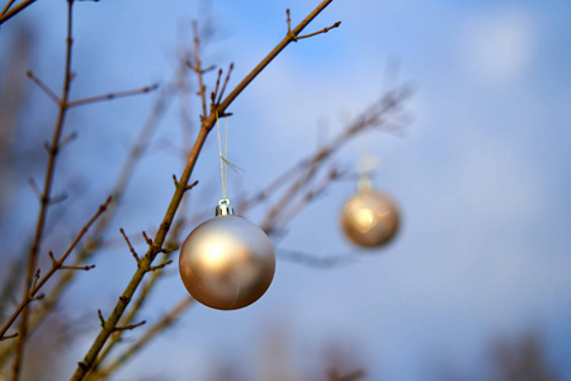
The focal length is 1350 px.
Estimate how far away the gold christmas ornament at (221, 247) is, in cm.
85.8
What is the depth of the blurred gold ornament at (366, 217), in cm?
134.0
